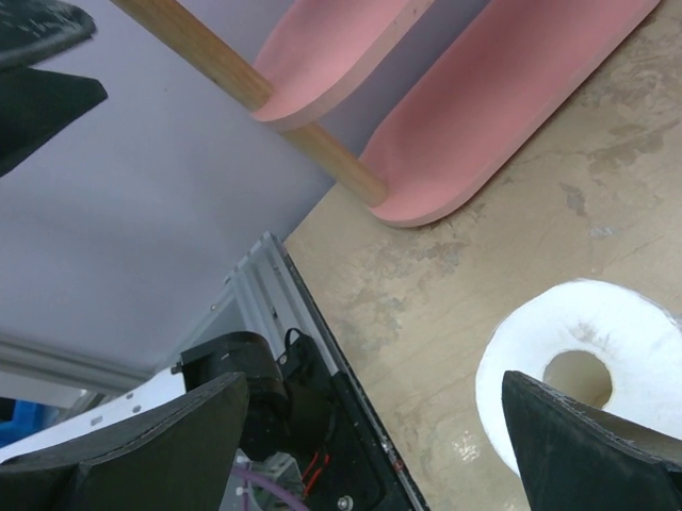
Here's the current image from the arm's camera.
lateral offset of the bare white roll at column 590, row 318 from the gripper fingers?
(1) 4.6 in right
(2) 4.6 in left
(1) 4.6 in right
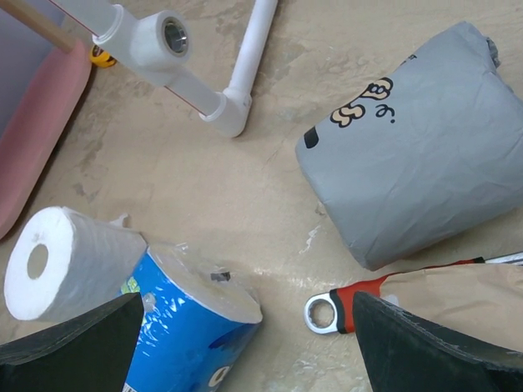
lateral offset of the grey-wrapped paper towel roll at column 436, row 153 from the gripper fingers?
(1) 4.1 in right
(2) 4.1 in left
(1) 4.1 in right
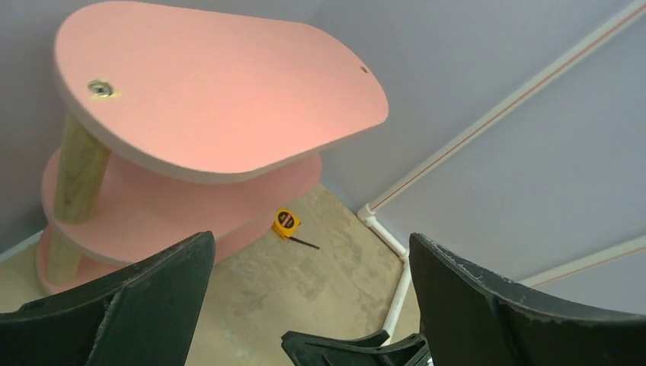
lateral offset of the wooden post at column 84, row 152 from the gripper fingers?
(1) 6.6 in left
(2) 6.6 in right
(1) 6.6 in left
